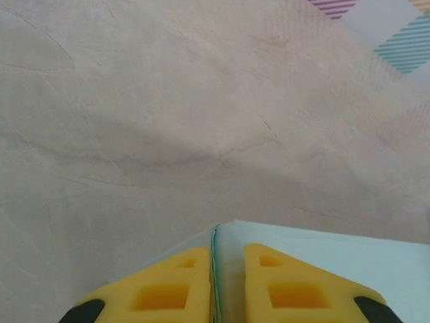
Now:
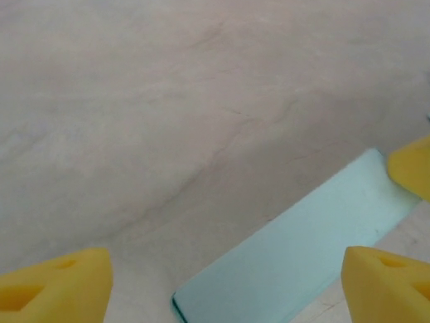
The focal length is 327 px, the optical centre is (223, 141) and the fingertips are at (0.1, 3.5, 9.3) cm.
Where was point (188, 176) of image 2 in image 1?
[191, 152]
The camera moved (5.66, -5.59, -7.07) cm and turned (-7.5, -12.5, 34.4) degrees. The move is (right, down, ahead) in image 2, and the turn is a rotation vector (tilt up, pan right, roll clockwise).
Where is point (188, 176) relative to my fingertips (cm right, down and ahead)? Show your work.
In image 1: (191, 152)
Lens distortion: small
Without the rotation = (191, 152) rotated by (7.5, 12.5, -34.4) degrees = (258, 107)
Parallax in x = 258 − 188 = 70 px
Pixels from centre = 258 − 223 = 35 px
Depth = (focal length × move right − pixels from centre × move ahead) ÷ parallax = (327 × 5.66 − 35 × (-7.07)) ÷ 70 = (1850.82 − (-247.45)) ÷ 70 = 2098.27 ÷ 70 = 30.0 cm
Right of the camera = (x − centre x) × depth ÷ focal length = (188 − 223) × 30.0 ÷ 327 = -3.2 cm
Down from the camera = (y − centre y) × depth ÷ focal length = (176 − 141) × 30.0 ÷ 327 = 3.2 cm
Offset = (right, down, depth) − fingertips = (-3.2, 3.2, 30.0) − (0.1, 3.5, 9.3) = (-3.3, -0.3, 20.7) cm
Between the fingers? no
